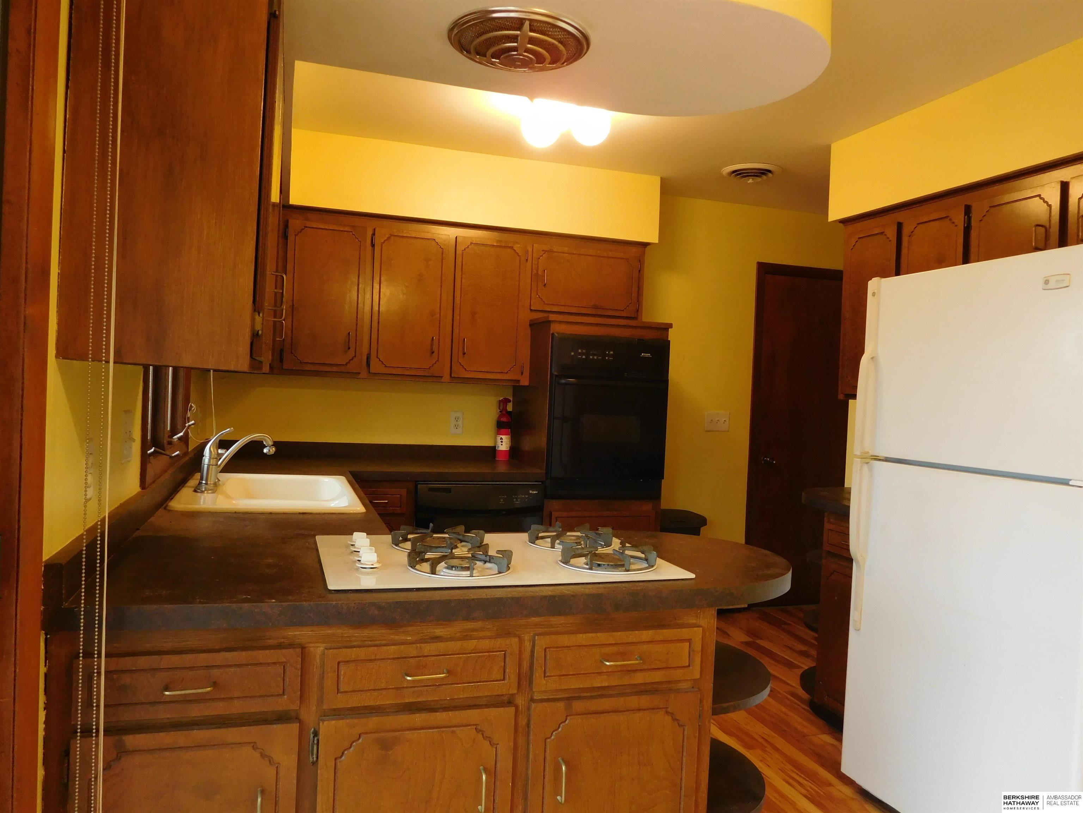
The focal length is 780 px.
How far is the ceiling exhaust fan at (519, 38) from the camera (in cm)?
172.5
